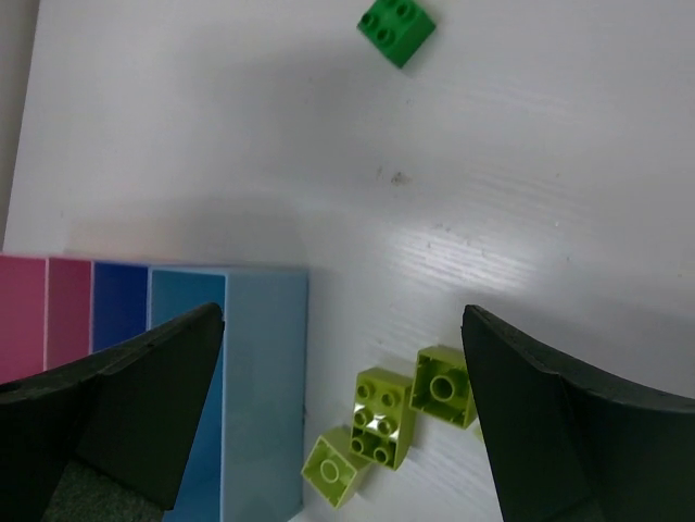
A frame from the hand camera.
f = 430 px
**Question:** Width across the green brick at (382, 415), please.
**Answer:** 1.4 inches.

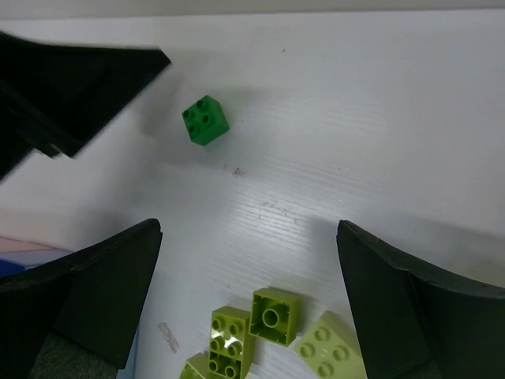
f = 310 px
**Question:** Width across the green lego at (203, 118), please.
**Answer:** 1.4 inches.

